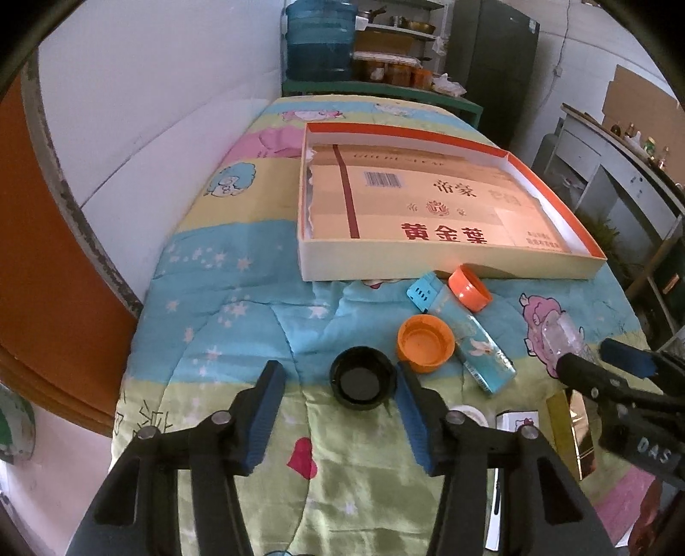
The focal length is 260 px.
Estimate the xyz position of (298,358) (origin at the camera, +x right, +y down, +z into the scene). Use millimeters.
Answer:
(-21, 30, 130)

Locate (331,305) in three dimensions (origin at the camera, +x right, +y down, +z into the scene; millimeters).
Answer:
(-4, 4, 149)

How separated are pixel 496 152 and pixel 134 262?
1.474ft

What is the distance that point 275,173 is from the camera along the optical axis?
0.242m

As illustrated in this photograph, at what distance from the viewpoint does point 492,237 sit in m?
0.199

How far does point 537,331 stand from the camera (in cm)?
14.5

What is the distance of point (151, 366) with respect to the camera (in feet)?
0.391

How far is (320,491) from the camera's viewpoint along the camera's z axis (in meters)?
0.092

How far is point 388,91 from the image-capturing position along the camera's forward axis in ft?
2.457

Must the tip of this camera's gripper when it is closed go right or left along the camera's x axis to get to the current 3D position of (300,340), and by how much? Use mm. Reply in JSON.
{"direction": "left", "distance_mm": 20}

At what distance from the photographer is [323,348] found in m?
0.134

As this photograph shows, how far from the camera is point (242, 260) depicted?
166 millimetres

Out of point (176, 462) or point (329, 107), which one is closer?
point (176, 462)

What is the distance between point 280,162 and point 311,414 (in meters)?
0.257

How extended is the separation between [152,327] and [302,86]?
98.7 centimetres

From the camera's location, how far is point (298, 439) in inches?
4.16

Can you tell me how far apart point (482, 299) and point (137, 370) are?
207mm

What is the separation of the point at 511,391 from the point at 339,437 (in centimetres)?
10.0

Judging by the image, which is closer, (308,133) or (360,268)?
(360,268)

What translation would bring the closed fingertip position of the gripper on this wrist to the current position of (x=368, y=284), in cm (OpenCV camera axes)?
(1.8, -4.3, 2.8)

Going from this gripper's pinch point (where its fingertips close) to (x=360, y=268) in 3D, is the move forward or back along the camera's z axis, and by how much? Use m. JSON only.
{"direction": "forward", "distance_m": 0.020}

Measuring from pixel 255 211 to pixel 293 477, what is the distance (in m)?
0.189

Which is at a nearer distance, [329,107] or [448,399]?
[448,399]

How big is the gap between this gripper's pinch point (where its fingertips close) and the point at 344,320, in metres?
0.026

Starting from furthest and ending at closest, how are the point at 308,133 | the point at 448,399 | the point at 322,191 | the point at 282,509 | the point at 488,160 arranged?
the point at 488,160
the point at 308,133
the point at 322,191
the point at 448,399
the point at 282,509

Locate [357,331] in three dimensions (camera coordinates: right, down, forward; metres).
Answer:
(0.010, 0.018, 0.140)

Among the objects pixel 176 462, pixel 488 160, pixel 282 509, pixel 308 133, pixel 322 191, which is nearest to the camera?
pixel 176 462
